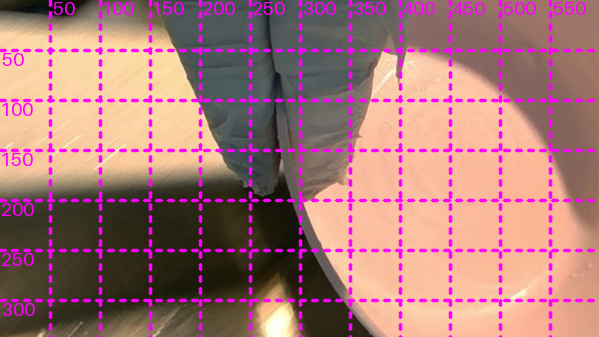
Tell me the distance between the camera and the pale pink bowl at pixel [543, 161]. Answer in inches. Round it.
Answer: 6 in.
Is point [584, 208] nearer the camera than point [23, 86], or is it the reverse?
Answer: Point [584, 208].
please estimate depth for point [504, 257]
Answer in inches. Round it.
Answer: 6 in.
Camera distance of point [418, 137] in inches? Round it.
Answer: 6 in.
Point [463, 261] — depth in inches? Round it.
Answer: 6 in.
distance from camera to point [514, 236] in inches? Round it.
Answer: 6 in.
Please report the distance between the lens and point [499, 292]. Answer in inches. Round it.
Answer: 6 in.
